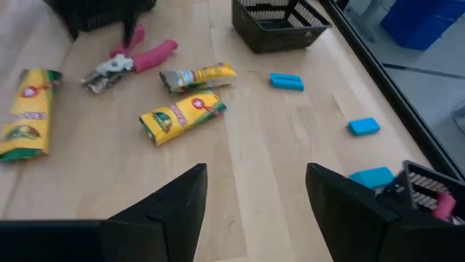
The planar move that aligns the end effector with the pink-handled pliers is 155mm left and 26mm up.
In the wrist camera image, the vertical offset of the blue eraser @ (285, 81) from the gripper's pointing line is 4mm up.
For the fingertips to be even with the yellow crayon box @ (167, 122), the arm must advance 136mm.
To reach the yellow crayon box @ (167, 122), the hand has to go left.
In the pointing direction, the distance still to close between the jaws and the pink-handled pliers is 186mm.
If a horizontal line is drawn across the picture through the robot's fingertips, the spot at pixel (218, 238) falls below it.
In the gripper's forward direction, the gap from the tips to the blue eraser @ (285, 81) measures 261mm.
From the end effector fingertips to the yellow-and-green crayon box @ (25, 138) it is 207mm.
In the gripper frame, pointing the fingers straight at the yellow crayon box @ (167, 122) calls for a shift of 79mm left and 20mm down.
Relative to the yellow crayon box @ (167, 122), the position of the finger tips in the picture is lower.
